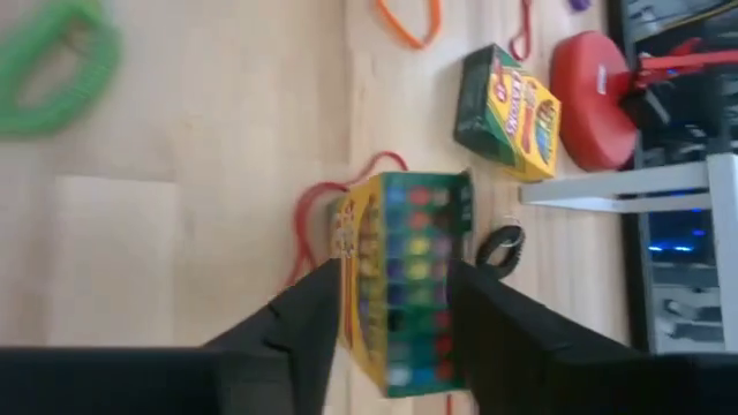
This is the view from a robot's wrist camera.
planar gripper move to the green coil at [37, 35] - 13.4 cm left, 6.8 cm up
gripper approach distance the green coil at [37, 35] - 5.7 cm
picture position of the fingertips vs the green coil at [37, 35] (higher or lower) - lower
